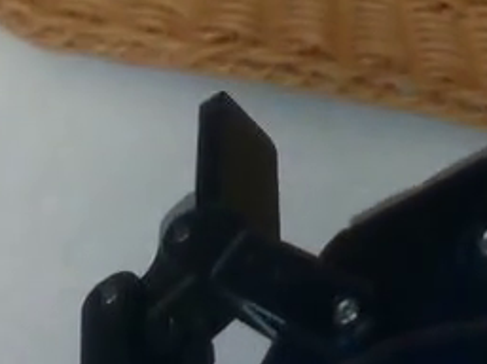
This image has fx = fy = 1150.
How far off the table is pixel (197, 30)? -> 5.0 cm.
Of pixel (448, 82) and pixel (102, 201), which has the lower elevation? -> Pixel (102, 201).
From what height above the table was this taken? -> 43.3 cm.
